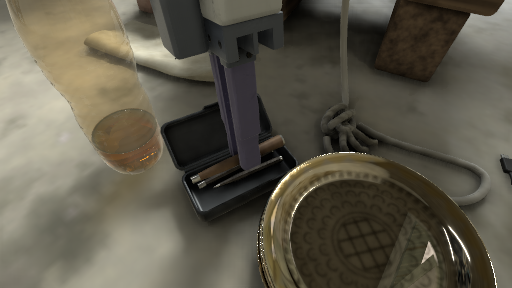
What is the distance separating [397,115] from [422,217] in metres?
0.168

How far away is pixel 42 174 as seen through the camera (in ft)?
0.936

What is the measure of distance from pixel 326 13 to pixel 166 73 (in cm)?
34.1

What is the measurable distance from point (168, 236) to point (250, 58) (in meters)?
0.173

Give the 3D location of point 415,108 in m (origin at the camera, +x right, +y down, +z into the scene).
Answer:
(0.214, -0.048, 0.367)

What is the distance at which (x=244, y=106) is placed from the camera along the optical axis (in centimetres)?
20.0

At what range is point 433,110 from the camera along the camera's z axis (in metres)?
0.365

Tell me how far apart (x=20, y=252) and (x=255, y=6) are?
27.7 cm

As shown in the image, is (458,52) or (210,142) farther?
(458,52)

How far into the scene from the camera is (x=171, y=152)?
265 millimetres

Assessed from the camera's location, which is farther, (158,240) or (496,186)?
(496,186)

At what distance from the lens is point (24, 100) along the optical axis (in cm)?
35.6

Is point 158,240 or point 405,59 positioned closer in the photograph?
point 158,240

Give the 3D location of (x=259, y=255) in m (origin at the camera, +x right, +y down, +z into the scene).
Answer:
(0.003, 0.090, 0.222)

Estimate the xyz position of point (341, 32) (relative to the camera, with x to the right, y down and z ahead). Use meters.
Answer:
(0.105, -0.136, 0.335)

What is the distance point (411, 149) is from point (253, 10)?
25.8 centimetres

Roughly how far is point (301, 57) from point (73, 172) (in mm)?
347

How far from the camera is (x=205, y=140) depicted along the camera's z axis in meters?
0.290

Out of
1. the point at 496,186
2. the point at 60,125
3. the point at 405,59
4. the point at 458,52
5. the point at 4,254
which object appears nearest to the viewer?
the point at 4,254

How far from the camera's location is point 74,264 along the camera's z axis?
23.0cm

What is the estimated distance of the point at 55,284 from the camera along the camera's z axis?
220 mm

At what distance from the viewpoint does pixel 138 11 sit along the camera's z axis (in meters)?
0.521

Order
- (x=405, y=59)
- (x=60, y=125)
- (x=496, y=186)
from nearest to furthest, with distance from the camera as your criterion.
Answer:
(x=496, y=186), (x=60, y=125), (x=405, y=59)
